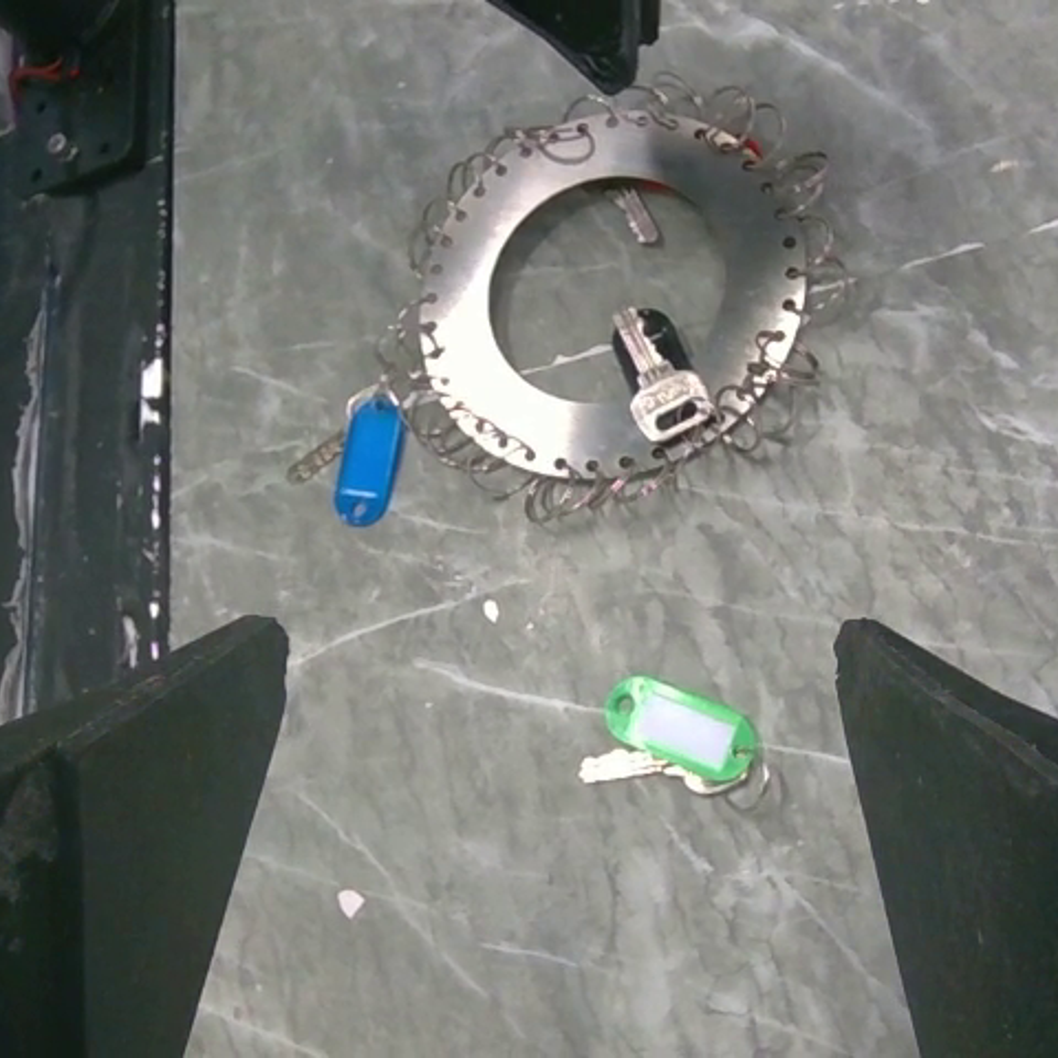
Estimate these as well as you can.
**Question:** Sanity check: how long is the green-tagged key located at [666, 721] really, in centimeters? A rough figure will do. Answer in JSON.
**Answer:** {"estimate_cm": 5}

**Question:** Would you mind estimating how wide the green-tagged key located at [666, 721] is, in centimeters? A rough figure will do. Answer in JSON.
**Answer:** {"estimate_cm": 2}

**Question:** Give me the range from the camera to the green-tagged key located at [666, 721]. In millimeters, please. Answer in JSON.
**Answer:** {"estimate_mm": 293}

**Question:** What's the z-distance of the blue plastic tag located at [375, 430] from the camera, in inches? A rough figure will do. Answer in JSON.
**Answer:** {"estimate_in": 14}

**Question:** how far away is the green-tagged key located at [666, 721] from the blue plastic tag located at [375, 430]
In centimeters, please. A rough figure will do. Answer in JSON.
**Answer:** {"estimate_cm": 15}

